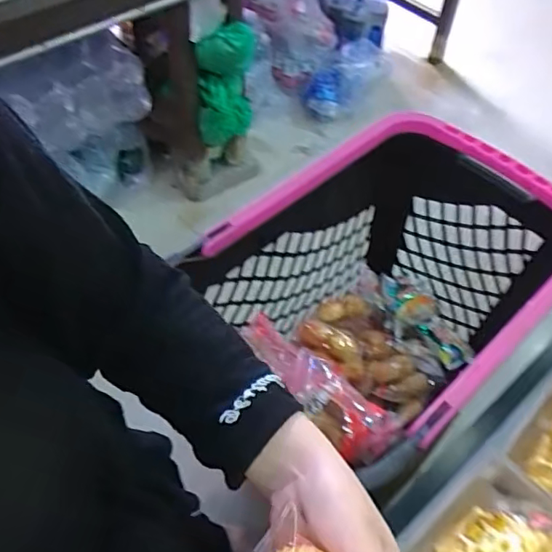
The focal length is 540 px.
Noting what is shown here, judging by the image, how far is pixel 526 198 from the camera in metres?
0.814

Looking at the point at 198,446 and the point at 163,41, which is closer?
the point at 198,446

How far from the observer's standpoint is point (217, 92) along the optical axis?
1636 millimetres

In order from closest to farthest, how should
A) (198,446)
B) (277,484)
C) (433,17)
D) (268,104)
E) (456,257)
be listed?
1. (277,484)
2. (198,446)
3. (456,257)
4. (268,104)
5. (433,17)

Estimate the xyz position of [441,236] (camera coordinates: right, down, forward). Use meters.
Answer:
(0.305, -0.072, 0.990)

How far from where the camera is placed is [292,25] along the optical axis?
224.9 cm

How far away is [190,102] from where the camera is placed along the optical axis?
1.827 metres

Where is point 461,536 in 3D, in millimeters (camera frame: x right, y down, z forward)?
(156, 219, 440)

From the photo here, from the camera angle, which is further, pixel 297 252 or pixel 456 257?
pixel 456 257

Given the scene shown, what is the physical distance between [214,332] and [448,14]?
2.622m

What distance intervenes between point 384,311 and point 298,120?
1.360m

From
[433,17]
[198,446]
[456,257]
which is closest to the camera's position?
[198,446]

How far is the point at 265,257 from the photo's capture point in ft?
2.679

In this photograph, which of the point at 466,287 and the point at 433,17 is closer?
the point at 466,287

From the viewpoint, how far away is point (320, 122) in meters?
2.254

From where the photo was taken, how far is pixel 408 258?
1.080 m

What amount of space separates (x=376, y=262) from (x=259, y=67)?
1.388 m

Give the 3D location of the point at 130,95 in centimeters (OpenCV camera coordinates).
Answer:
(-42.1, -52.3, 161.5)

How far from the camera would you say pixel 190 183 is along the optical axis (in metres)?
1.910

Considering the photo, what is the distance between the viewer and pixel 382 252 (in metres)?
1.093

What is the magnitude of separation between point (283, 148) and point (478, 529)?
1.846 m

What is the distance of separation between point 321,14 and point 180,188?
42.06 inches

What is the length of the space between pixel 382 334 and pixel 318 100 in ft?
4.753
